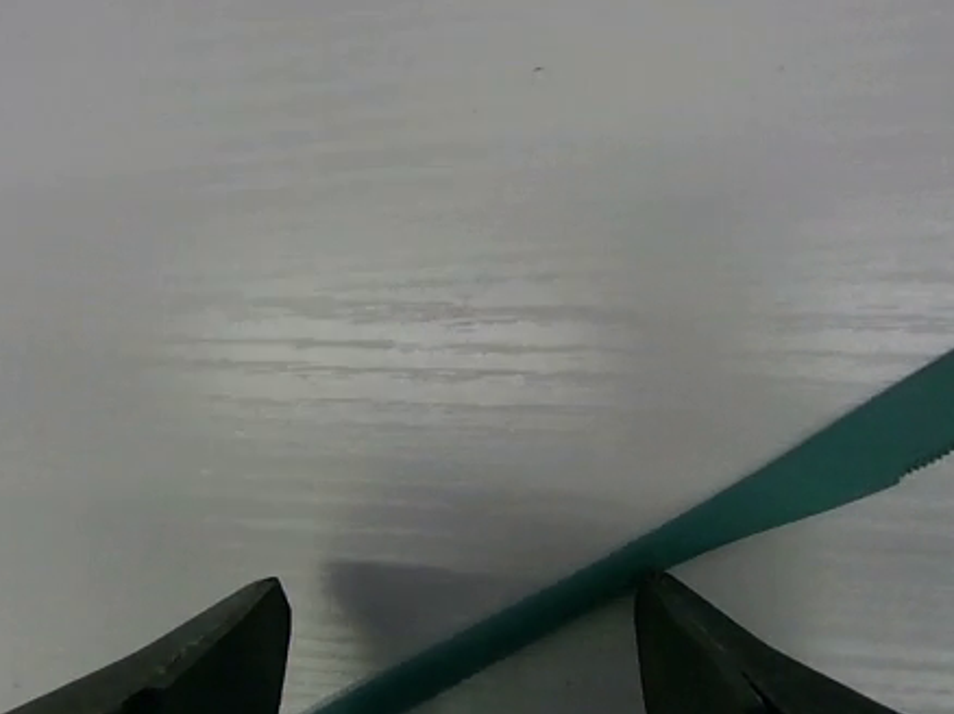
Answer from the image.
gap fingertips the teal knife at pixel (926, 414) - 82 millimetres
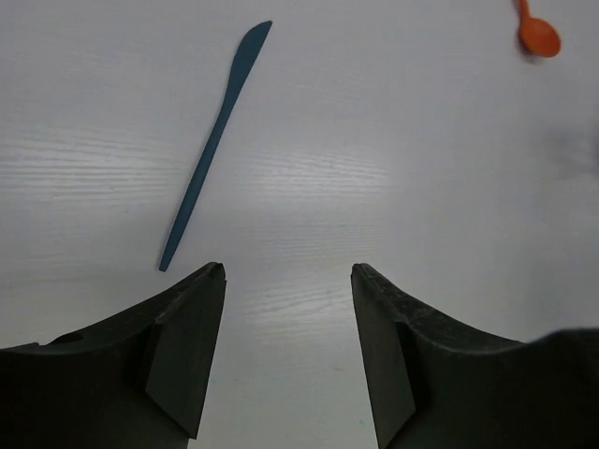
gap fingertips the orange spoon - 366 millimetres
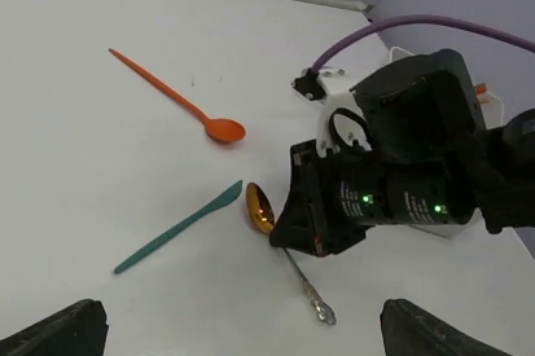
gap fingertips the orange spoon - 440 millimetres
